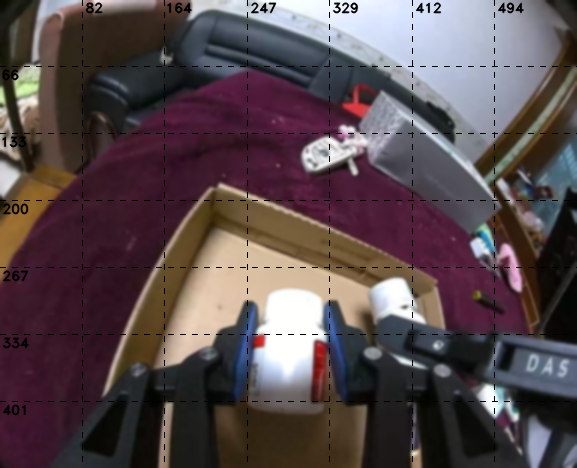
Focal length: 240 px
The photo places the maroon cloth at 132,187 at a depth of 145 millimetres.
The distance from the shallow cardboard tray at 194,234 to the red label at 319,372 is 100 millimetres.
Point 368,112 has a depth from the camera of 411 millimetres.
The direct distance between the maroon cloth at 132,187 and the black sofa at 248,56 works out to 1216 millimetres.
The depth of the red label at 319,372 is 81 millimetres.
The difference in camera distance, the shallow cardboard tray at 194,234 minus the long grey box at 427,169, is -184 millimetres.
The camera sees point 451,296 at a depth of 243 millimetres.
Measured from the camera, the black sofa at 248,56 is 967 millimetres away.
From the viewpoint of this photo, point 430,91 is 1159 millimetres away.
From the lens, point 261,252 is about 167 millimetres away.
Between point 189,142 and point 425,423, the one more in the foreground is point 425,423.
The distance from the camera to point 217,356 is 70 millimetres.
